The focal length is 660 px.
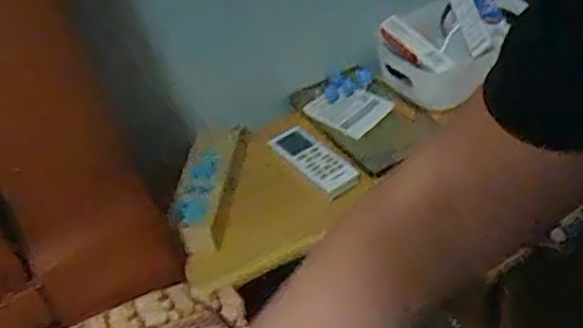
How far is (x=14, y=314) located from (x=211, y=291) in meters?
0.176

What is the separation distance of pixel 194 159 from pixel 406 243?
40.5 centimetres

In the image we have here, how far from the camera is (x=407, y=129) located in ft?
2.601

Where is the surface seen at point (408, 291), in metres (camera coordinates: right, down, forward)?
(0.065, 0.071, 0.364)

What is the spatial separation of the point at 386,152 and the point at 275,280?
215 mm

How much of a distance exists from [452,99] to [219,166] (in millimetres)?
294

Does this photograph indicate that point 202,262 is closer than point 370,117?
Yes

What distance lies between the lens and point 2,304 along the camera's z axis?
1.847 feet

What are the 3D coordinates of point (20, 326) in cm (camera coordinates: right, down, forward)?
(-23.8, 14.3, 58.6)

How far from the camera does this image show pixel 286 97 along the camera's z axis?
828 mm

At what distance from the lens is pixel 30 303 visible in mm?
576

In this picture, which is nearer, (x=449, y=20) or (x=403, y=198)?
(x=403, y=198)

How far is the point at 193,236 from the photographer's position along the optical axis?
2.191 feet

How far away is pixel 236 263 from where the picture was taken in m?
0.672

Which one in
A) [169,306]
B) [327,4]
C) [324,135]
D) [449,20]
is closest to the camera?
[169,306]

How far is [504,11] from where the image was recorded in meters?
0.827

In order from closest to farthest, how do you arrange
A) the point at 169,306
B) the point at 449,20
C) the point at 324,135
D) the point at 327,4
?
the point at 169,306 < the point at 327,4 < the point at 324,135 < the point at 449,20

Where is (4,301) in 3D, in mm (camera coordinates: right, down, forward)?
(-241, 115, 561)

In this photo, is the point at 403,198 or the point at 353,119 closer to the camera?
the point at 403,198

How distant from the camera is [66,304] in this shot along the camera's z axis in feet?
1.957

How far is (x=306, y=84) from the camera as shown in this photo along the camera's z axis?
0.846m

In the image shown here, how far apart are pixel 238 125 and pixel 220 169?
7.3 cm

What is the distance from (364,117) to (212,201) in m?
0.236
